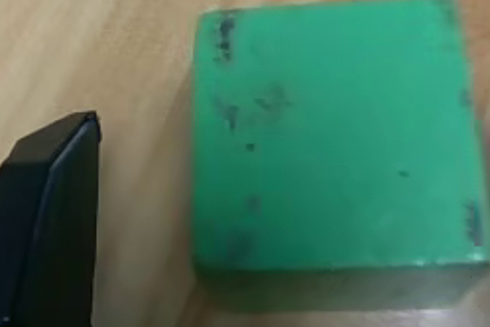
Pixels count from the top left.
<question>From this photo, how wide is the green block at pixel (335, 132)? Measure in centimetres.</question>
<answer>4.2</answer>
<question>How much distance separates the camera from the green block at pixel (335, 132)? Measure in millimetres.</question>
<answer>115</answer>
